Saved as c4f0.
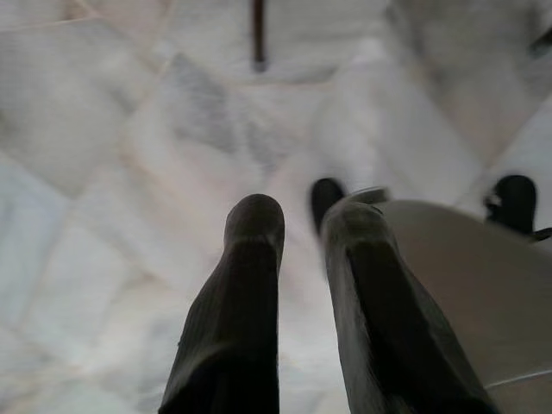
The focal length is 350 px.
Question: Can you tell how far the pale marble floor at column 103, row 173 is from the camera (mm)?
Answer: About 630 millimeters

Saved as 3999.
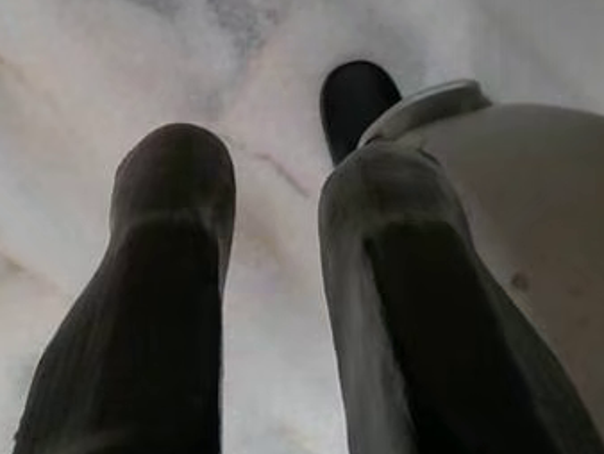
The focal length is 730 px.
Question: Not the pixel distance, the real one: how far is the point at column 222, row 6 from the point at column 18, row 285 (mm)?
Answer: About 311 millimeters

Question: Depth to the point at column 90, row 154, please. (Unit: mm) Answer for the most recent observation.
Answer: About 618 millimeters

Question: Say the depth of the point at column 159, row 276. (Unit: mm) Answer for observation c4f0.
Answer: About 640 millimeters

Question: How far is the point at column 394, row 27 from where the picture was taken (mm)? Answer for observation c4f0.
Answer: About 577 millimeters

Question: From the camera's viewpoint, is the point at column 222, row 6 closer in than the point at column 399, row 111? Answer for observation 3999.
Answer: Nope

